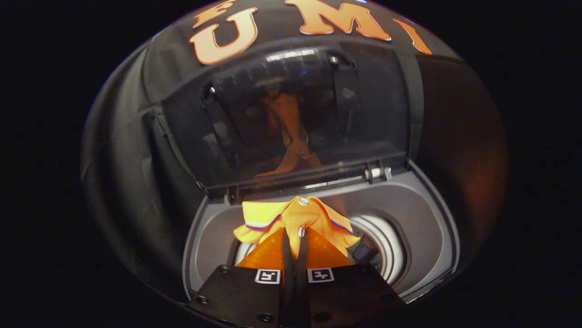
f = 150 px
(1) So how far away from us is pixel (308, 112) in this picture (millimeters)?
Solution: About 180 millimeters.
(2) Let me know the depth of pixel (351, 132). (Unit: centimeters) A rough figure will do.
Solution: I'd say 19 centimeters.
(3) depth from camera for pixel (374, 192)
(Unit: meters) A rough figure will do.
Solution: About 0.20 meters.
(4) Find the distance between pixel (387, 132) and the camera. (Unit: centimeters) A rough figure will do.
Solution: Its depth is about 19 centimeters.
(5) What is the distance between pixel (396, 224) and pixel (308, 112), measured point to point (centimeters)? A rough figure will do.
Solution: They're about 25 centimeters apart.
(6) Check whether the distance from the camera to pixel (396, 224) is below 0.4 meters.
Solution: yep
